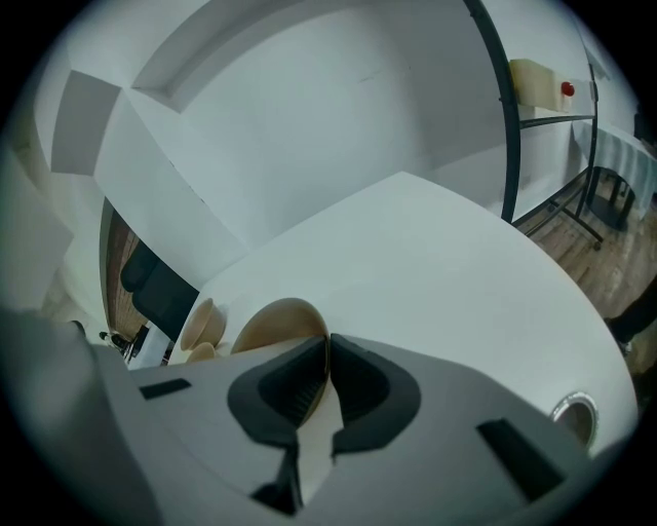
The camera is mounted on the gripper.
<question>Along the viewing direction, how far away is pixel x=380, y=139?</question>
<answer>42.0 cm</answer>
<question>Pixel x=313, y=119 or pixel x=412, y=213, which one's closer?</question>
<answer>pixel x=412, y=213</answer>
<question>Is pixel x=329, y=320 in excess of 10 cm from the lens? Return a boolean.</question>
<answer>true</answer>
